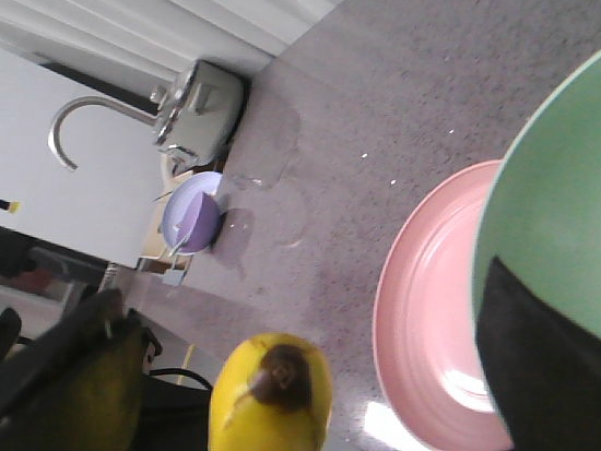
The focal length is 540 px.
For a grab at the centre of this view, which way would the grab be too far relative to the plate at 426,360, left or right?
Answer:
Left
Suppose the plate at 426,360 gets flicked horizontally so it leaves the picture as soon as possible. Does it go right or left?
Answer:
Right
